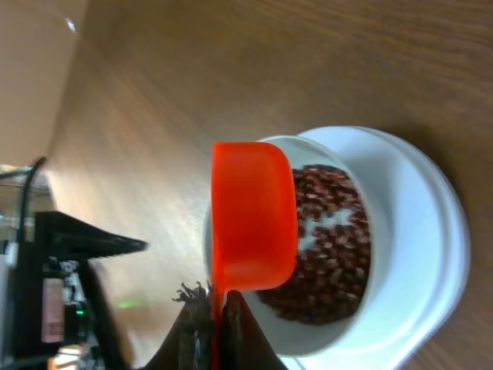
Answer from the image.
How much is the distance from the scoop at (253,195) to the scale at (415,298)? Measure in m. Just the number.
0.13
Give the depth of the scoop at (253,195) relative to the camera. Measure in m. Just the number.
0.10
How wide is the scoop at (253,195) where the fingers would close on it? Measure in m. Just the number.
0.03
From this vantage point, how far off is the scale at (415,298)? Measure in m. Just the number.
0.17
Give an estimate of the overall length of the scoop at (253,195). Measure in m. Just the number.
0.05
